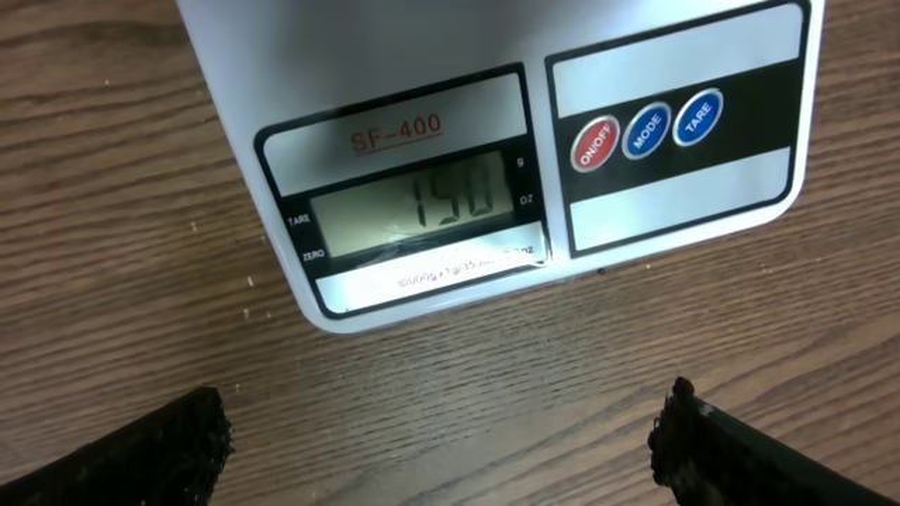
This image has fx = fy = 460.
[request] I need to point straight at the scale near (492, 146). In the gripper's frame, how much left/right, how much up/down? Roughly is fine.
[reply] 1 cm to the right, then 5 cm up
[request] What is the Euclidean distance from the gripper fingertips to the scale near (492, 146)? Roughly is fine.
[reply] 7 cm
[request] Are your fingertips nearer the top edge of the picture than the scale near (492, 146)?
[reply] no
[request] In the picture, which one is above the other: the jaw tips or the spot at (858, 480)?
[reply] the jaw tips
